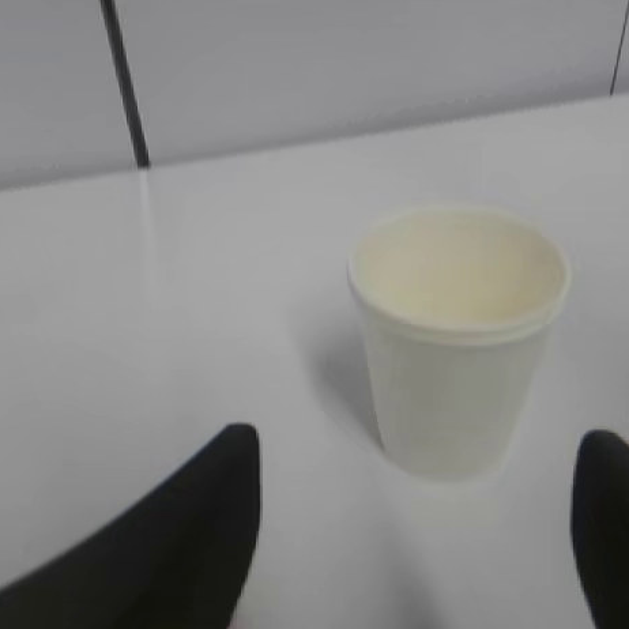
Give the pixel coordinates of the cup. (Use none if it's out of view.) 458,338
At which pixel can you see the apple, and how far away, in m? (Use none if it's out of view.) none
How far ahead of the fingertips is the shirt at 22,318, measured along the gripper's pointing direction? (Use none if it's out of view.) none
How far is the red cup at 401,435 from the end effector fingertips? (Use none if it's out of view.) none
